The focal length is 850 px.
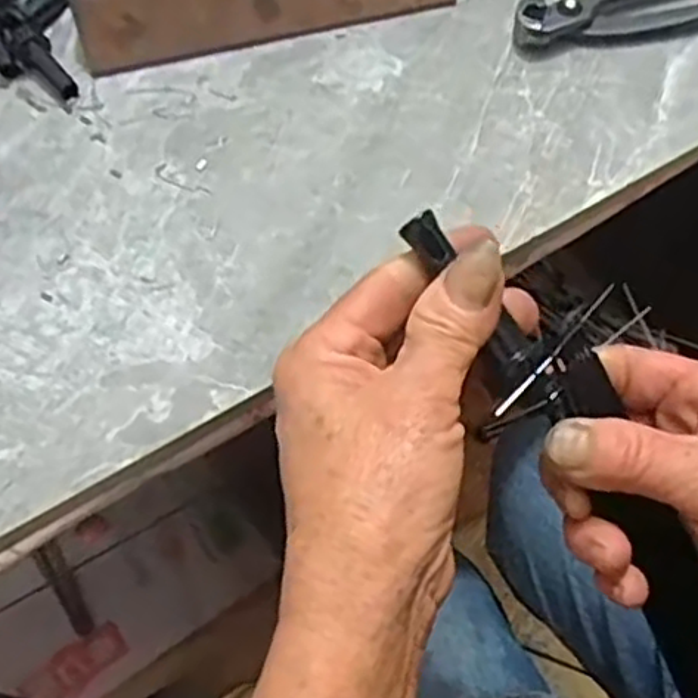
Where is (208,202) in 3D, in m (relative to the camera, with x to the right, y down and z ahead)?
(-0.062, -0.065, 0.402)

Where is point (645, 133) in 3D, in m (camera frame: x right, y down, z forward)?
(0.138, -0.100, 0.397)

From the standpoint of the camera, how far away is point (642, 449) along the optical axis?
10.39 inches

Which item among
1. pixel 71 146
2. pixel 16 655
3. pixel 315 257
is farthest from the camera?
pixel 16 655

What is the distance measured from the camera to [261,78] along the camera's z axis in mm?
438

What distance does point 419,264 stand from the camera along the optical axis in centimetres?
29.1

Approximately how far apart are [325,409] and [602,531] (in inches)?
4.18

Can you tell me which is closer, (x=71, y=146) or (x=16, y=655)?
(x=71, y=146)

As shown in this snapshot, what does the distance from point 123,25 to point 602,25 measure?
233 millimetres

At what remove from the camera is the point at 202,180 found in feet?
1.340

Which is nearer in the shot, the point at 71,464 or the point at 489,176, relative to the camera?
the point at 71,464

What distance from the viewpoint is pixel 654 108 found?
40.3 cm

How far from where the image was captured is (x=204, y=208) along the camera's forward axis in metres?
0.401

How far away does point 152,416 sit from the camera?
34.9cm

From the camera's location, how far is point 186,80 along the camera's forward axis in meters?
0.441

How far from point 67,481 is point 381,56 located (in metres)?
0.250

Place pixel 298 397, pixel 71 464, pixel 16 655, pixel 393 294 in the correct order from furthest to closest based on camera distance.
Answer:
pixel 16 655 > pixel 71 464 > pixel 393 294 > pixel 298 397

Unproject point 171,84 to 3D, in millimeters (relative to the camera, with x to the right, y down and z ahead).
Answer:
(-85, -127, 440)

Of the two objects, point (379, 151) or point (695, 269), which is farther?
point (695, 269)

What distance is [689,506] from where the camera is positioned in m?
0.255

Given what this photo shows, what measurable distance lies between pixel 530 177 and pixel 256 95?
0.141 m

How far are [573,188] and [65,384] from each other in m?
0.235

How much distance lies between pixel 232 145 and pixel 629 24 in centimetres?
20.2
